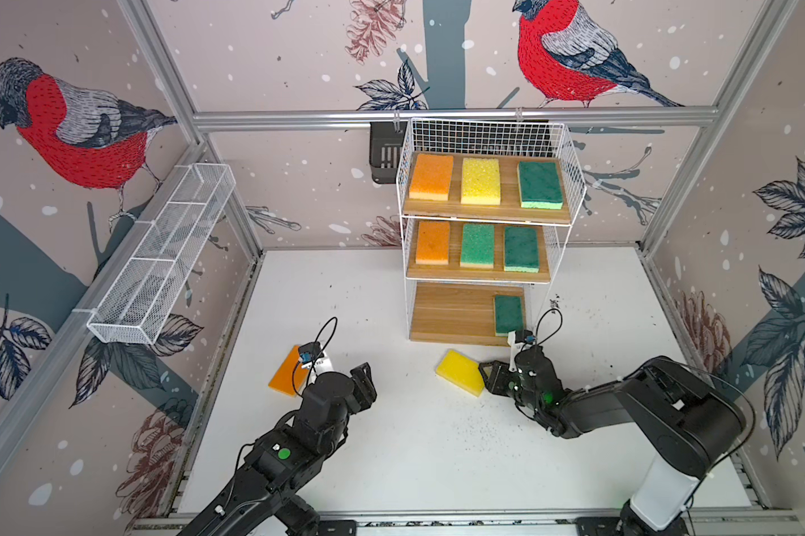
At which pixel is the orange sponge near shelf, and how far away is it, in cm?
(432, 245), 87.3 cm
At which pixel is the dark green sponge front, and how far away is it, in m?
(521, 243), 0.861 m
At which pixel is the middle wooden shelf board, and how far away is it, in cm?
(453, 270), 85.8 cm
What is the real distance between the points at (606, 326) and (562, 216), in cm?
47.4
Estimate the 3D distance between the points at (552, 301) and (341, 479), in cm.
67.7
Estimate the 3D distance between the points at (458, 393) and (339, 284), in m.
0.45
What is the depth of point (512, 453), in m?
0.85
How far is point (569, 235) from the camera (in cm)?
72.5
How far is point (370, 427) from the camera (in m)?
0.89
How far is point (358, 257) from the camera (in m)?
1.24
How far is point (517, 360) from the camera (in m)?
0.77
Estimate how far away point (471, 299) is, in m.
1.10
